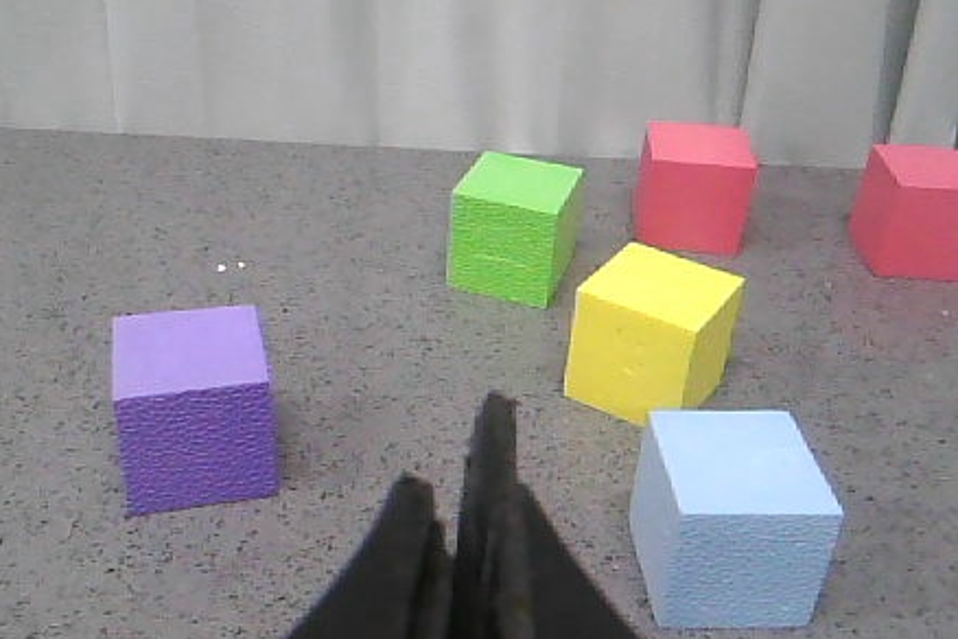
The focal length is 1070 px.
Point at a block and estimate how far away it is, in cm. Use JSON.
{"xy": [735, 510], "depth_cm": 37.9}
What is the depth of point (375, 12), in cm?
71.6
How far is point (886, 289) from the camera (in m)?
0.63
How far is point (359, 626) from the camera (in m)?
0.09
